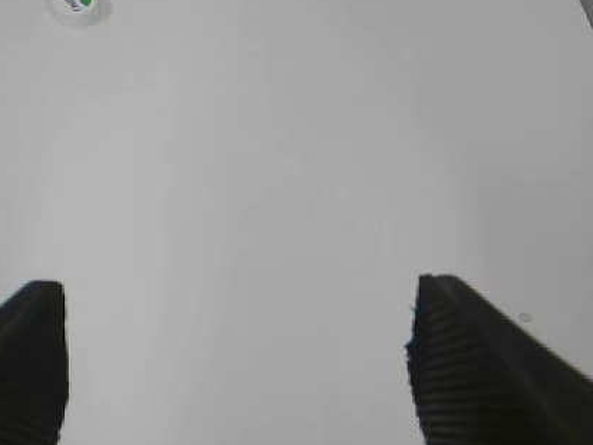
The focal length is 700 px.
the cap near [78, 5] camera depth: 46.8 cm
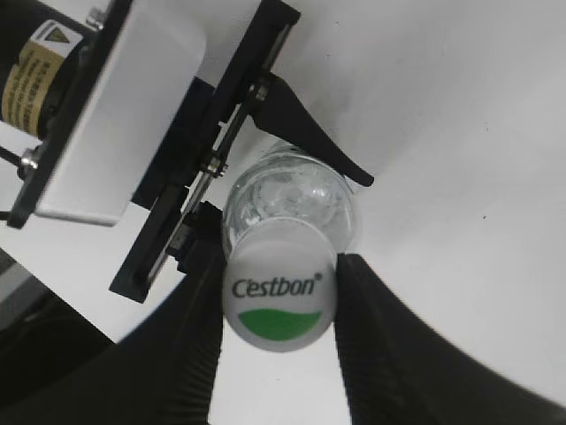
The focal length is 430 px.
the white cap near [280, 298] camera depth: 10.8 cm
